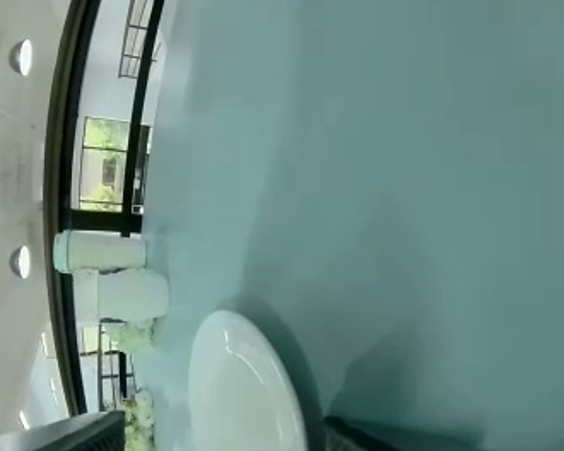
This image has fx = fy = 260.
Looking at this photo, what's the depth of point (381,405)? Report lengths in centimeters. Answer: About 7.8 centimeters
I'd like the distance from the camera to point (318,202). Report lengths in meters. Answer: About 0.122 meters
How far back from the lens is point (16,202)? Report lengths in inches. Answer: About 143.3 inches
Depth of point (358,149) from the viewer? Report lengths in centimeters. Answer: About 10.9 centimeters
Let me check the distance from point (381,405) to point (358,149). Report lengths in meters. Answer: About 0.097 meters
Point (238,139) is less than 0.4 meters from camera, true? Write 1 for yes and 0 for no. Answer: 1
